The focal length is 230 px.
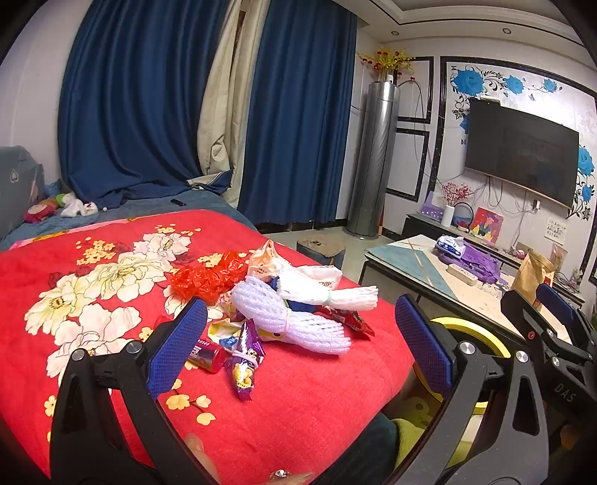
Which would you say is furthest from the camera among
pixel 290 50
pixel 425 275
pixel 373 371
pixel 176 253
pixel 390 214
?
pixel 390 214

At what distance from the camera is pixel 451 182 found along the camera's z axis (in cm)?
191.5

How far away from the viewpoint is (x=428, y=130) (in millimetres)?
2016

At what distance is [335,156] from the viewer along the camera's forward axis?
226.0 centimetres

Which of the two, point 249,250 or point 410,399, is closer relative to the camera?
point 410,399

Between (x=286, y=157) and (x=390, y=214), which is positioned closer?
(x=286, y=157)

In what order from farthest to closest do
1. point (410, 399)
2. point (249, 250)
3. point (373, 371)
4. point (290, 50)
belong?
1. point (290, 50)
2. point (249, 250)
3. point (410, 399)
4. point (373, 371)

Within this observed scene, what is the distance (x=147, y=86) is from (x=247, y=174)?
1156 mm

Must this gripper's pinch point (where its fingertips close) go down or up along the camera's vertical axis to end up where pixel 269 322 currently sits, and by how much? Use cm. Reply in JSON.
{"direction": "down", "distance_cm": 5.6}

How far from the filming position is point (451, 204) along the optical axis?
71.95 inches

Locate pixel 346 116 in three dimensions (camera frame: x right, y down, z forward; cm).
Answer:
(49.8, -127.0, 213.5)

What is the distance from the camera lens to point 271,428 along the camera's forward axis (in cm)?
15.5

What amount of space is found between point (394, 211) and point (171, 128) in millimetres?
2421

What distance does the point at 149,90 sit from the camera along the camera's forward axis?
1.130 m

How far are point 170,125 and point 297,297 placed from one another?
1690mm

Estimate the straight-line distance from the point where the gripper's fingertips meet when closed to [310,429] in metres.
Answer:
0.149

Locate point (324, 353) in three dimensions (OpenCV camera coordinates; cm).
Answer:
(3.0, 13.5, 24.3)

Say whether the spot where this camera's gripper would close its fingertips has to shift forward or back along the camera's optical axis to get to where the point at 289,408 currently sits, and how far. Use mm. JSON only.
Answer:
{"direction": "forward", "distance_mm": 49}

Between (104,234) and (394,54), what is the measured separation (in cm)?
310.4

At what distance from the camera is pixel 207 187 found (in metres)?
1.516

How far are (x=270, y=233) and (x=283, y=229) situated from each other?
169mm

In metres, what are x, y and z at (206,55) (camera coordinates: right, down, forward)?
(-0.689, -1.369, 1.218)

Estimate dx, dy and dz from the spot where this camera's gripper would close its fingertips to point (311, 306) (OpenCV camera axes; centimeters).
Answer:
(1.8, 6.0, 17.3)

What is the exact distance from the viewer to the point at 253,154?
6.041 ft

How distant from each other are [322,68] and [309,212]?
1541mm

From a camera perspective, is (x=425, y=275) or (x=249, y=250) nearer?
(x=249, y=250)

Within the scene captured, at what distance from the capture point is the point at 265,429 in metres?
0.152
